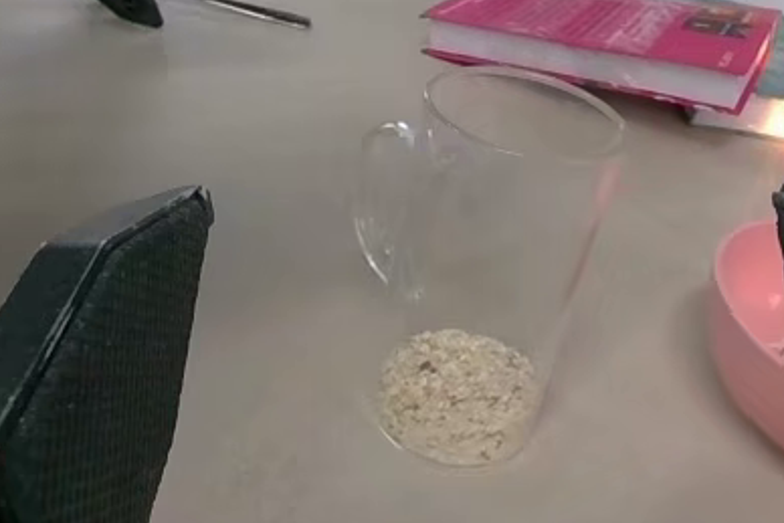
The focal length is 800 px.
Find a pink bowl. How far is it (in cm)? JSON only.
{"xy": [756, 382], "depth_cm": 28.7}
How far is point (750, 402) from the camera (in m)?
0.30
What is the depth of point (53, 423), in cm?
6.1
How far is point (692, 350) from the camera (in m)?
0.34
